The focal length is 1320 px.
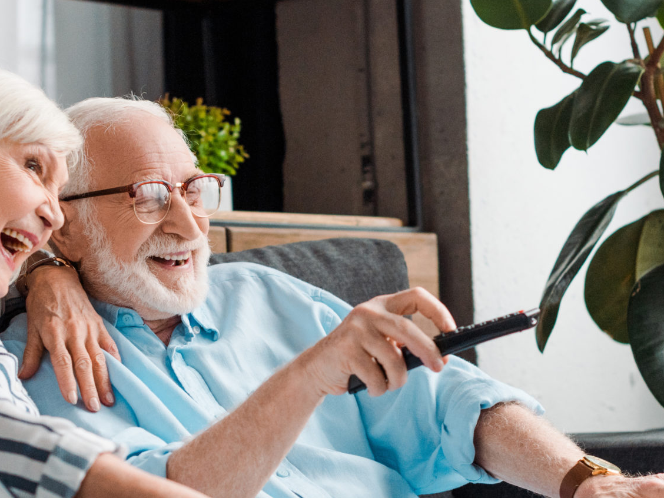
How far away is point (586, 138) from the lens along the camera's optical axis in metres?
2.16

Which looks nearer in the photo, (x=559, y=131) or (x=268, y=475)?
(x=268, y=475)

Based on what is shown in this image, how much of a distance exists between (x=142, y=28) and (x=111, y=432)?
157 centimetres

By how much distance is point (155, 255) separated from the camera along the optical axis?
1751mm

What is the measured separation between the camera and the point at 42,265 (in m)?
1.76

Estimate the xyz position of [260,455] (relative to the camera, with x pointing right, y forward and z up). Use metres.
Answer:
(-0.07, 1.36, -0.22)

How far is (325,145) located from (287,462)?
129 cm

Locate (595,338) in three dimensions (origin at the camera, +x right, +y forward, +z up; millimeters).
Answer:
(570, 2862, -195)

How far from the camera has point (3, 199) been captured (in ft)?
4.52

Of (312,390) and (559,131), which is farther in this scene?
(559,131)

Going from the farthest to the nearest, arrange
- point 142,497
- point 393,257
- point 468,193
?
point 468,193, point 393,257, point 142,497

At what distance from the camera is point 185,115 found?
239cm

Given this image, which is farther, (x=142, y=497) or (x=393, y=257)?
(x=393, y=257)

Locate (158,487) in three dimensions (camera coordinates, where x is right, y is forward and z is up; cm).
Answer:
(-14, 108, -20)

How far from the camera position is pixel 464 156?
2625 millimetres

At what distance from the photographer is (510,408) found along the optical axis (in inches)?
66.6

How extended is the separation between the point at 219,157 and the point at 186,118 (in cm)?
11

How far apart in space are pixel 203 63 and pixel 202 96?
0.25ft

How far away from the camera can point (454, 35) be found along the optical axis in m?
2.64

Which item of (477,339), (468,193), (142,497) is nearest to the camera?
(142,497)

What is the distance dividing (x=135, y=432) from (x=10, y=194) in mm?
330

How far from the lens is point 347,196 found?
281 cm

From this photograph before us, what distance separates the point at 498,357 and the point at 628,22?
0.80 metres
